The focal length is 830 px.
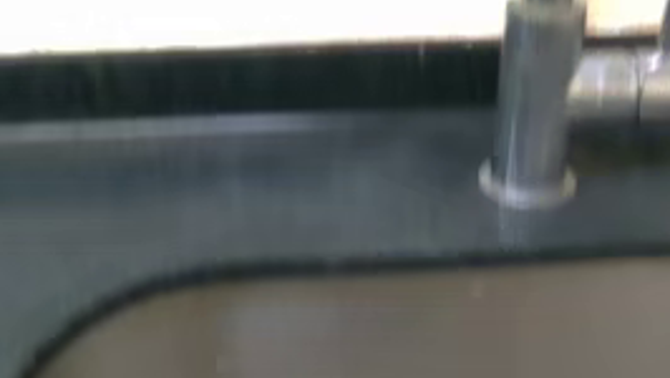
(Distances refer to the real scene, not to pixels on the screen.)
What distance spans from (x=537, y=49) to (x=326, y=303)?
0.15m

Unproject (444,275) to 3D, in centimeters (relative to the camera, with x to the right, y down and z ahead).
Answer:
(4.8, 3.8, 35.4)

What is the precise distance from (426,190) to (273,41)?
12.7 centimetres

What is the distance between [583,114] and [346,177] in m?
0.12

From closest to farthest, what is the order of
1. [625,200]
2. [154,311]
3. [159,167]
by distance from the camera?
1. [154,311]
2. [625,200]
3. [159,167]

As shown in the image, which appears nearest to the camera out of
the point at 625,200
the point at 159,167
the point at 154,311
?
the point at 154,311

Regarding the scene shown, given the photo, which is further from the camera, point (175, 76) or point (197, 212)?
point (175, 76)

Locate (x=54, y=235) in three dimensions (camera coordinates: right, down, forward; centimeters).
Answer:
(-12.9, 2.2, 38.5)

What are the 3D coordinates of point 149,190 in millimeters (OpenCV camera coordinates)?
(-91, 1, 415)

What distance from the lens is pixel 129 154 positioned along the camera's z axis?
44.7 cm

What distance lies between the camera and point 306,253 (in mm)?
359

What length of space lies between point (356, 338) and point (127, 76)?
201 millimetres

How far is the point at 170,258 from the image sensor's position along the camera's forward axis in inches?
14.27

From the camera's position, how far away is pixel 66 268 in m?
0.36

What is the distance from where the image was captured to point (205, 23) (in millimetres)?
463

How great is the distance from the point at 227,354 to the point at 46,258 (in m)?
0.09

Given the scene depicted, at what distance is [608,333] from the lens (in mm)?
366

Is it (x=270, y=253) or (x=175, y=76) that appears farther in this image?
(x=175, y=76)

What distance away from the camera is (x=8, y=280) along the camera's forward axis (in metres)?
0.36

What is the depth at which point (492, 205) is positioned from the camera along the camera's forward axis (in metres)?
0.39

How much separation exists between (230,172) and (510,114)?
0.470 ft

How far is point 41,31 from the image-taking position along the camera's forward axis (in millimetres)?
463

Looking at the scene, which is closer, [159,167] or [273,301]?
[273,301]
